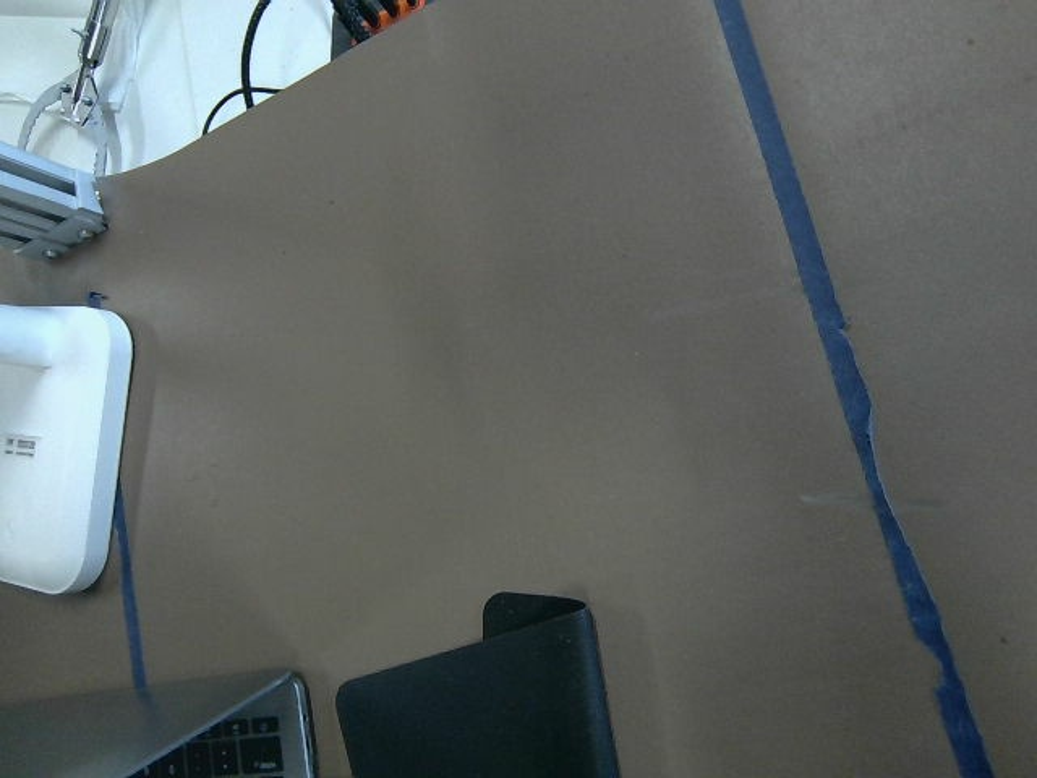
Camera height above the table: 0.31 m
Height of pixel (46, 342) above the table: 0.03 m
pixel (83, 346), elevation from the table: 0.02 m
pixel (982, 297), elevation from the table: 0.00 m
